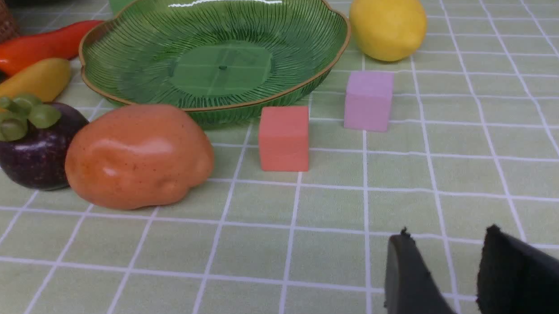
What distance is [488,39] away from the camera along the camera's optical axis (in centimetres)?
42.6

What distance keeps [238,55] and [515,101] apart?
0.265 metres

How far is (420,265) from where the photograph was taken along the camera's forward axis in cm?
9.1

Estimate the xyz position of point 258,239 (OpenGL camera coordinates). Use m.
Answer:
(-0.013, -0.052, -0.259)

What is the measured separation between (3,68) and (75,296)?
292 millimetres

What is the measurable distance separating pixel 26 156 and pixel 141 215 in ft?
0.281

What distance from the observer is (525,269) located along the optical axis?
87mm

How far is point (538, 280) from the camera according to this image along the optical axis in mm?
84

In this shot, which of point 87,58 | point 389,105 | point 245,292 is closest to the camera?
point 245,292

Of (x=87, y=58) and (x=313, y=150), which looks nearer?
(x=313, y=150)

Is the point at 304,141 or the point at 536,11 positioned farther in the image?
the point at 536,11

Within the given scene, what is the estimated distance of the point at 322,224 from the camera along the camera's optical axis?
264 mm

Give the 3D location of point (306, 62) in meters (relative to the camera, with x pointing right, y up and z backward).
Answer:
(0.027, 0.092, -0.400)

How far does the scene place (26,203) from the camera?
30.1cm

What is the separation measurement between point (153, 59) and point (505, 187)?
1.153 feet

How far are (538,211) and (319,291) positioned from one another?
151 mm

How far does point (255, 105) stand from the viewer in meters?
0.327

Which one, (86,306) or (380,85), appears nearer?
(86,306)

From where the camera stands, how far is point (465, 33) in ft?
1.448

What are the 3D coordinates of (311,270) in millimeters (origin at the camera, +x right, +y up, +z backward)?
(19, -67, -239)

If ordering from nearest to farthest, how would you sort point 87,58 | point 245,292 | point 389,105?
1. point 245,292
2. point 389,105
3. point 87,58

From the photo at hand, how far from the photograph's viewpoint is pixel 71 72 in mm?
439

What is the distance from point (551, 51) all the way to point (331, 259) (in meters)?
0.325
